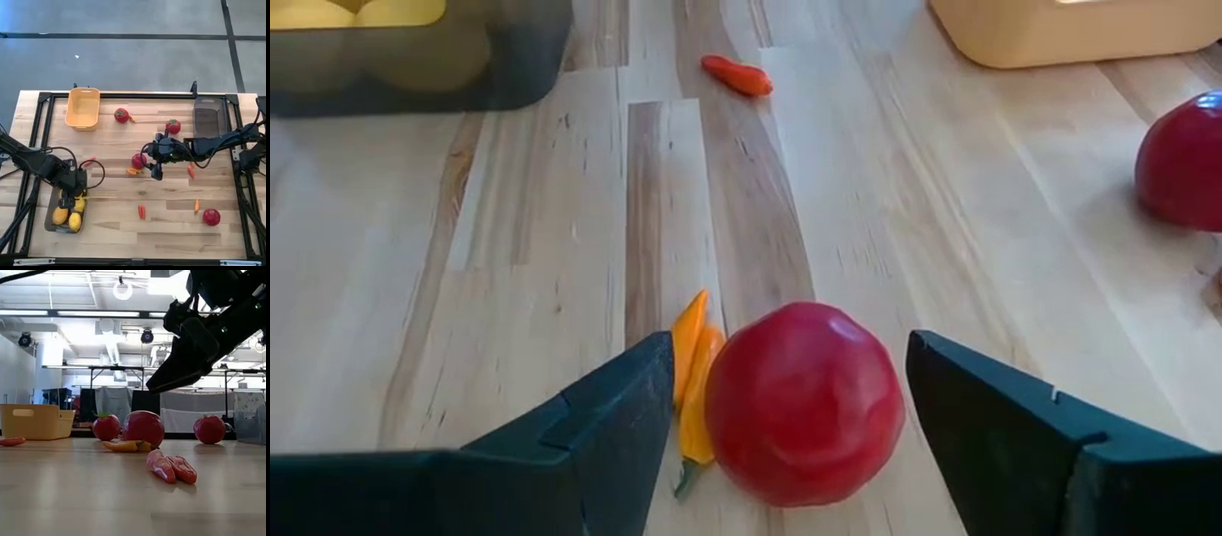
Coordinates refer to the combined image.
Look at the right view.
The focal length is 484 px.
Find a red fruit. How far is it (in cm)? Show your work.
Pixel: (801, 402)
Opposite edges: (731, 477), (873, 336)
Size in the image = sqrt((873 - 731)^2 + (477 - 336)^2) = 200 px
Actual size ≈ 6.3 cm
Distance = focal length * actual size / size in the image = 484 * 6.3 / 200 = 15.2 cm
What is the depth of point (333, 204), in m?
0.255
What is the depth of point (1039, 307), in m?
0.221
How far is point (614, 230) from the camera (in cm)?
24.6
